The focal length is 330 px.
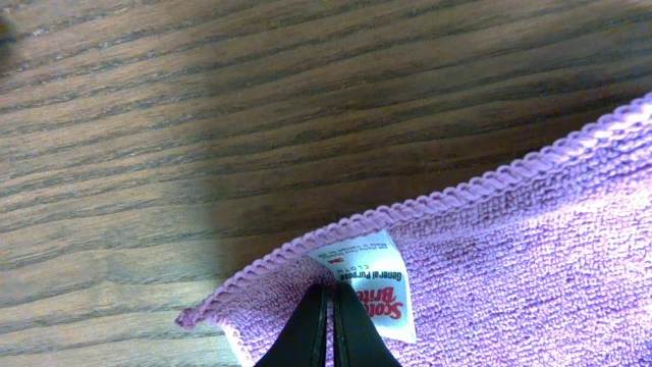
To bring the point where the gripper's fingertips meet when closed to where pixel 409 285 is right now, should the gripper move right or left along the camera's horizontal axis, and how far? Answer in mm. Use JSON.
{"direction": "right", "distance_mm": 24}

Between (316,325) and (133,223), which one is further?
(133,223)

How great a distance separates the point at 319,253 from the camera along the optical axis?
89mm

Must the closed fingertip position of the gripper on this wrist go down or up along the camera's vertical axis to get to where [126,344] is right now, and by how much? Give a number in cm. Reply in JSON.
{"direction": "down", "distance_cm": 1.8}

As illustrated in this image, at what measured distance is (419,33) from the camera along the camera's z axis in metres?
0.079

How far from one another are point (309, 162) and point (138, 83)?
1.92 inches

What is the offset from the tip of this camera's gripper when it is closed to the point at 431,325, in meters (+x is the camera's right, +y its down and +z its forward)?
(0.031, 0.008, 0.001)

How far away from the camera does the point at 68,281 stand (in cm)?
10.1

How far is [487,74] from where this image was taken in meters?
0.080

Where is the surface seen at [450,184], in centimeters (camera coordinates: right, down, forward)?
(3.2, 0.0, 8.8)

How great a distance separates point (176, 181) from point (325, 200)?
0.041m

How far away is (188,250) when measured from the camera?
9.6 centimetres

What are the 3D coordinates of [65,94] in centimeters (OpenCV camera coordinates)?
(-6.9, -2.4, 8.7)

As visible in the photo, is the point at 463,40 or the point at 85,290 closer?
the point at 463,40

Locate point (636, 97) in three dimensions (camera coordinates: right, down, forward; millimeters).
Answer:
(75, -21, 80)

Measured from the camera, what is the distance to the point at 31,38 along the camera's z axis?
0.274 feet

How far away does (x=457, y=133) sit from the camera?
84 millimetres

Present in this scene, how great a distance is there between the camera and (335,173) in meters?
0.089

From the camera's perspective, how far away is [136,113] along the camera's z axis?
3.42 inches

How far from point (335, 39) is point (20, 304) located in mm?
126

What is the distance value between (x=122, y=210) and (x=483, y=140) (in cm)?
10.1

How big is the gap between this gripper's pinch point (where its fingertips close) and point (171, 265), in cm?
4.7

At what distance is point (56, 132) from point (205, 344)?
75 mm

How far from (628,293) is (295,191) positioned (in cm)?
9.5
